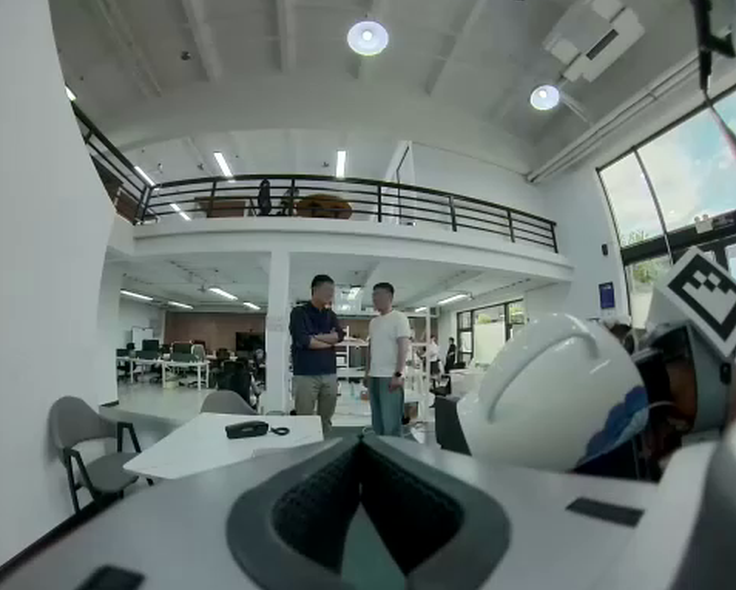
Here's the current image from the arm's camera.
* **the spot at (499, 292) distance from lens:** 5.5 metres
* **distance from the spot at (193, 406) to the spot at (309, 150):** 5.3 metres
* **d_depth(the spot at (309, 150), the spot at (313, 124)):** 0.7 metres
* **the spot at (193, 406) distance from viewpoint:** 3.3 metres
